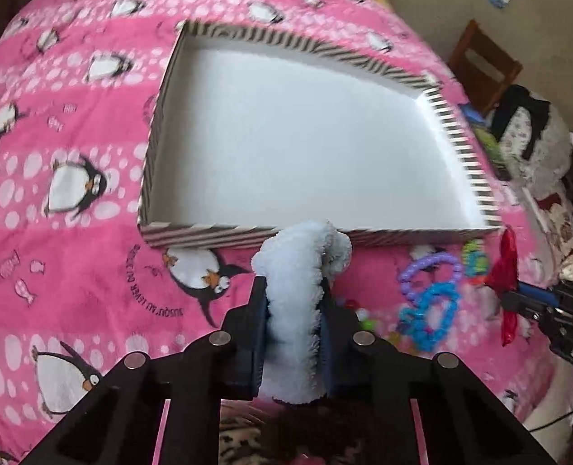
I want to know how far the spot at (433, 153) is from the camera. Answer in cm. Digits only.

30.4

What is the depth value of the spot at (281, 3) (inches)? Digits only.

12.4

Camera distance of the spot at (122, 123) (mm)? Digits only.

185

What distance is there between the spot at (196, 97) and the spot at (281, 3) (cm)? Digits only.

25.8

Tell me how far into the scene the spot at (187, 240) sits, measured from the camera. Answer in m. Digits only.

0.153

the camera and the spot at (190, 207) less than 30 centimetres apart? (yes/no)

yes

